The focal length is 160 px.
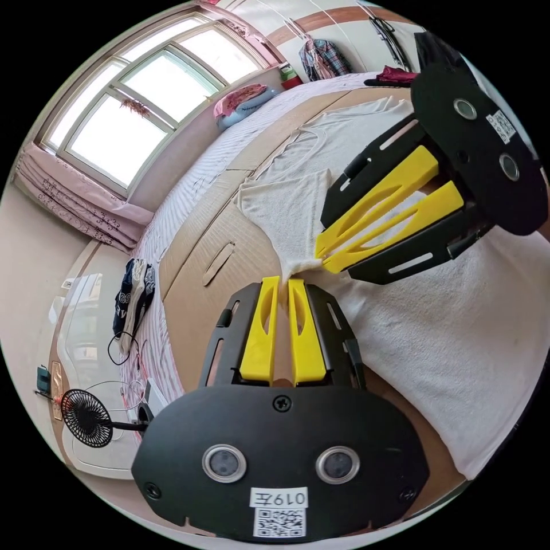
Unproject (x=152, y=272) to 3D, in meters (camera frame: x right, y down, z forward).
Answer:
(-0.800, -0.037, 0.852)

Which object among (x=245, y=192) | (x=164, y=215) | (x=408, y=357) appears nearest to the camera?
(x=408, y=357)

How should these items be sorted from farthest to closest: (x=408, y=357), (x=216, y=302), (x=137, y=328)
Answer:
(x=137, y=328), (x=216, y=302), (x=408, y=357)

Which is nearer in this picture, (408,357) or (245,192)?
(408,357)

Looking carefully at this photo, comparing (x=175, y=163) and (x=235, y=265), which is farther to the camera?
(x=175, y=163)

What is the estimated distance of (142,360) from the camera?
1.852ft

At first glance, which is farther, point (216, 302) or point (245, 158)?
point (245, 158)

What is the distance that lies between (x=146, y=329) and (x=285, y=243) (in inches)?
32.08

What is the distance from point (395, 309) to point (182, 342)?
50.4 cm

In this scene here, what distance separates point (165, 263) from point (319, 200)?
773 millimetres

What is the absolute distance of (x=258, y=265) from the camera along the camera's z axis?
0.33 m

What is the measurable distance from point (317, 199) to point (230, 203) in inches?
13.70

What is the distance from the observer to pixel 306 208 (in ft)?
0.99

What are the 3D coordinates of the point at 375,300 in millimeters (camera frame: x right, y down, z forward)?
(125, 28, 182)

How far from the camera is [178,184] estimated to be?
1.68 m

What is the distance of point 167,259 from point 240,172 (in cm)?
53.9

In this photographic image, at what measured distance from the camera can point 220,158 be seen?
3.336 ft

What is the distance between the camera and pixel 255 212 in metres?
0.38

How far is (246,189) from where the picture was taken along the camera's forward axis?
438 mm

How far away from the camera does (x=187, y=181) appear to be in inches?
53.51

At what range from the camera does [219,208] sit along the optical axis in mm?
539

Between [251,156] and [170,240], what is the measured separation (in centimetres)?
68.7

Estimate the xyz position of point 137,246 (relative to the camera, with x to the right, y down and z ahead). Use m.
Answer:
(-1.959, -0.449, 1.728)
